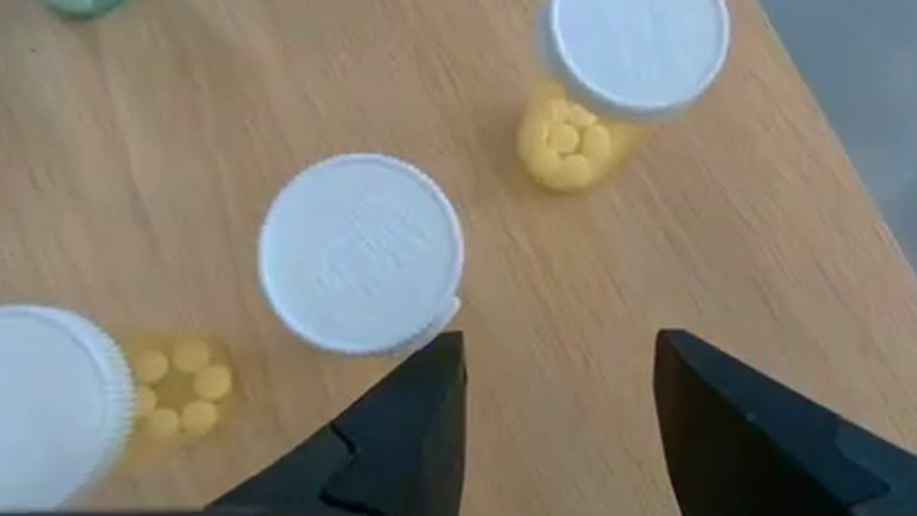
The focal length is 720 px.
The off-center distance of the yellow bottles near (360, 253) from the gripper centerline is 0.029 m to the left.
